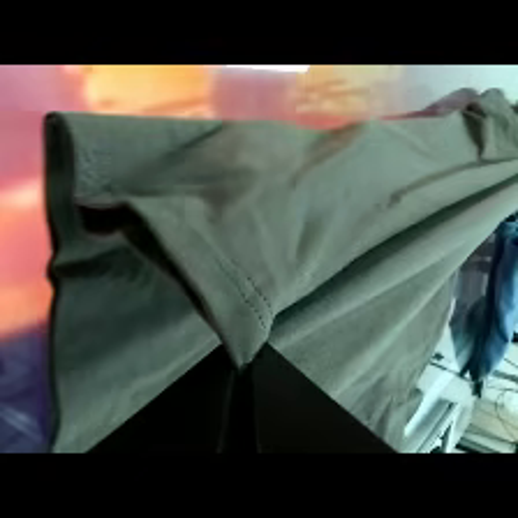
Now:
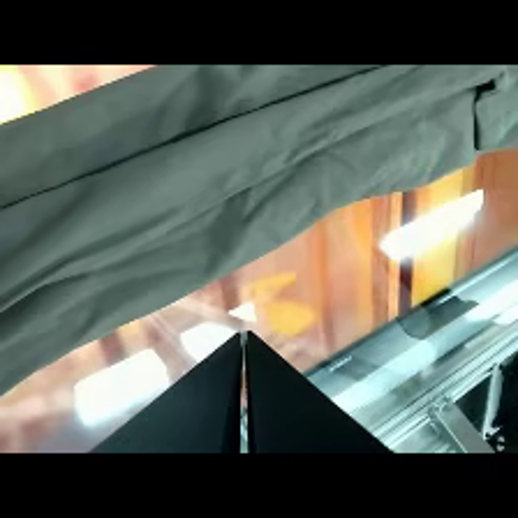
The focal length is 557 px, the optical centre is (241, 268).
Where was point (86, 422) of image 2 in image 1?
out of view
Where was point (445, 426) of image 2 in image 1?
out of view
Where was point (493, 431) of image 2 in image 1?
out of view
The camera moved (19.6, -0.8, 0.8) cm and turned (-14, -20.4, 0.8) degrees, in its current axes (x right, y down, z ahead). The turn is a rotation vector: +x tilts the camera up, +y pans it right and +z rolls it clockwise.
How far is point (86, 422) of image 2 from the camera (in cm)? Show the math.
Match in image 1: out of view, so can't triangulate
Depth ≈ 39.2 cm
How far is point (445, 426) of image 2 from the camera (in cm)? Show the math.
Match in image 1: out of view, so can't triangulate
Depth ≈ 61.0 cm
